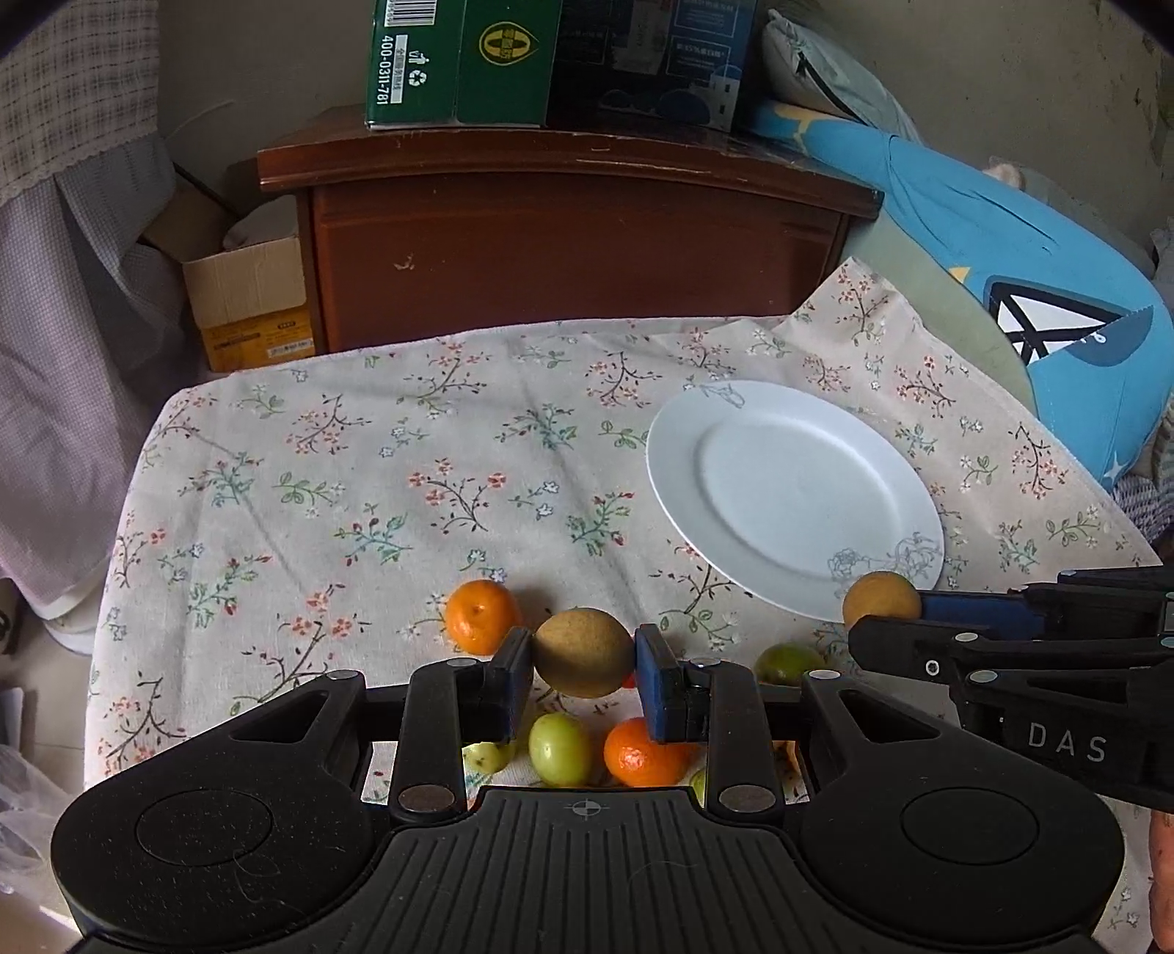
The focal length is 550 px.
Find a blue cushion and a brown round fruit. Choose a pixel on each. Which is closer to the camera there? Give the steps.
Blue cushion: at (1028, 293), depth ≈ 27.8 cm
Brown round fruit: at (582, 652), depth ≈ 14.1 cm
Depths: 14.1 < 27.8
Answer: brown round fruit
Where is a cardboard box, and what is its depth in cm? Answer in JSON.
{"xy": [245, 301], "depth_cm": 41.6}
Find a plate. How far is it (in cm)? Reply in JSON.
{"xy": [789, 500], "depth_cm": 32.5}
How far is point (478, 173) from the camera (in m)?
0.309
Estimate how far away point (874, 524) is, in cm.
31.9
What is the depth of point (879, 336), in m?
0.422
